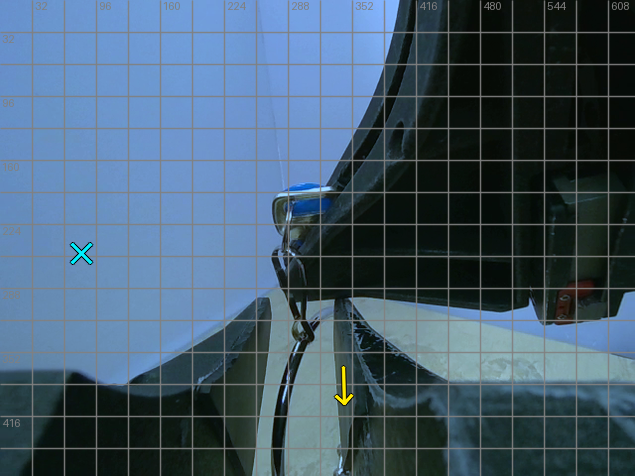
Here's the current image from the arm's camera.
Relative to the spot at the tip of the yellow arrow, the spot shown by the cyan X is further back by 19 inches.
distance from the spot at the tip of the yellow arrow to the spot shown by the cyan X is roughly 23 inches
